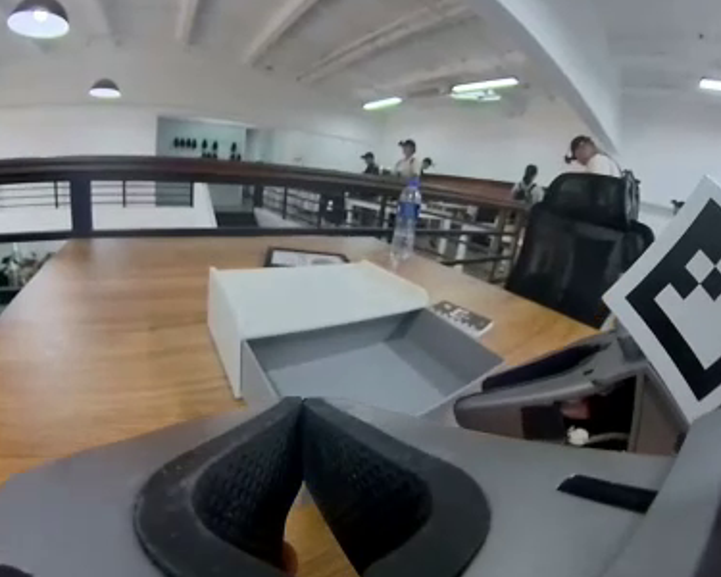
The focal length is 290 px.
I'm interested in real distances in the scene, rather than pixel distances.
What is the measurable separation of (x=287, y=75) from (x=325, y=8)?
7.529 ft

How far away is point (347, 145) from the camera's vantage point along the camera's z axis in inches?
248.47

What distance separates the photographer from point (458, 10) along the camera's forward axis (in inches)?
104.21

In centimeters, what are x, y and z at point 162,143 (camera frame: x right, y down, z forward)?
(-377.1, -283.1, 435.1)

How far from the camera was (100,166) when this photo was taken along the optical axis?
0.557 metres

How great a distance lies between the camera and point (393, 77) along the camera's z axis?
16.404 feet

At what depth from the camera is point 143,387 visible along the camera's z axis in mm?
220

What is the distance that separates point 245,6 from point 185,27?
3.735 ft

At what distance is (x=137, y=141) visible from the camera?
12.826 feet

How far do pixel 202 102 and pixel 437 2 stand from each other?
4.356 metres

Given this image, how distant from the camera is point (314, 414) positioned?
100 mm

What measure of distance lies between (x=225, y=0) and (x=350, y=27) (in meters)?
1.932

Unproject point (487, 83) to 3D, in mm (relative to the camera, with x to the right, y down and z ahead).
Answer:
(2189, -3171, 3982)

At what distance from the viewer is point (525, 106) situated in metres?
4.593

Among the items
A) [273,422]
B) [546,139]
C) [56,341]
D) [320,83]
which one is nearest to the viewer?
[273,422]

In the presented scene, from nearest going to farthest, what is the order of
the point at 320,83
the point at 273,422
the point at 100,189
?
the point at 273,422 → the point at 100,189 → the point at 320,83

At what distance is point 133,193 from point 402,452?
5.761 meters

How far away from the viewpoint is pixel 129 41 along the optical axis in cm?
287.7

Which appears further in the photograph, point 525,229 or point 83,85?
point 83,85

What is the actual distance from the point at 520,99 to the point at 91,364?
6.516 meters

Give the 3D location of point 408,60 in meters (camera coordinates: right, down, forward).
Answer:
(1.023, -3.913, 4.274)

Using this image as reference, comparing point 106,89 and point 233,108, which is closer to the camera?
point 106,89

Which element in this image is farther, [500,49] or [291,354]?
[500,49]
